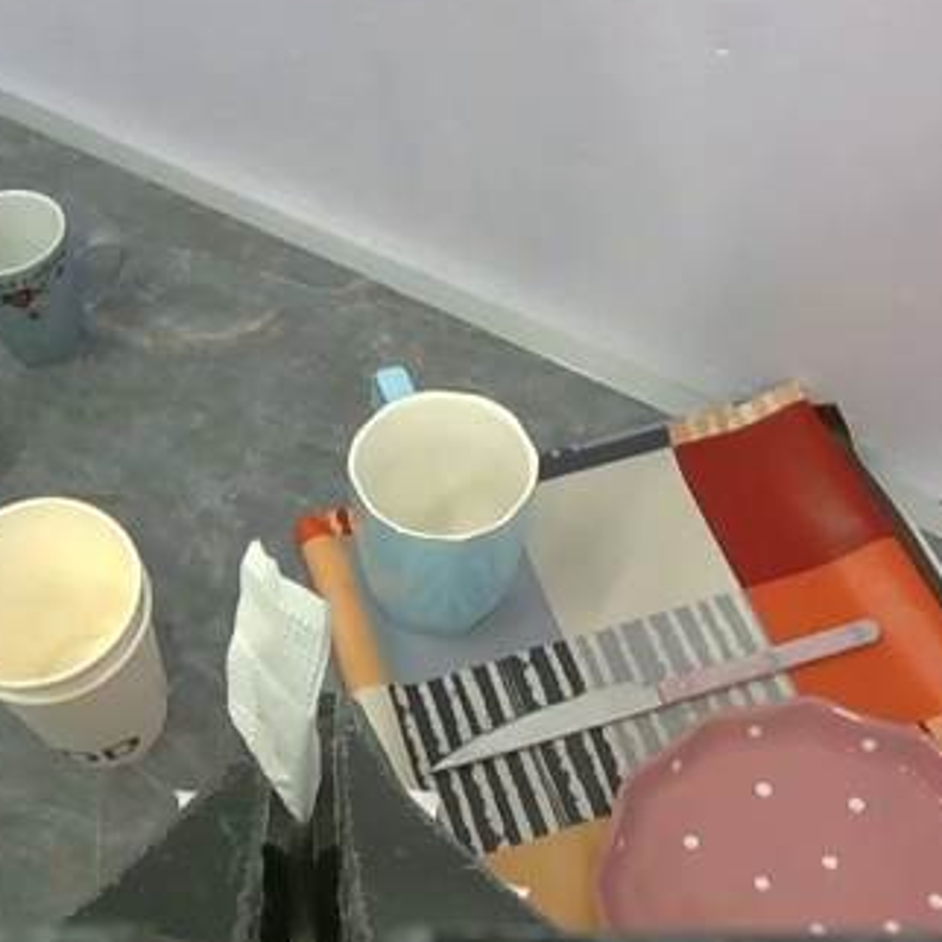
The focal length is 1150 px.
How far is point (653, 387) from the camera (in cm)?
66.9
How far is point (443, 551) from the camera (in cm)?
49.9
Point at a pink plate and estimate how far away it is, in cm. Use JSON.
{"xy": [794, 814], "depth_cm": 51.8}
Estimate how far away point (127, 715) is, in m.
0.52
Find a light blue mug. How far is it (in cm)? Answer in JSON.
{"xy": [443, 463], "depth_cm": 55.5}
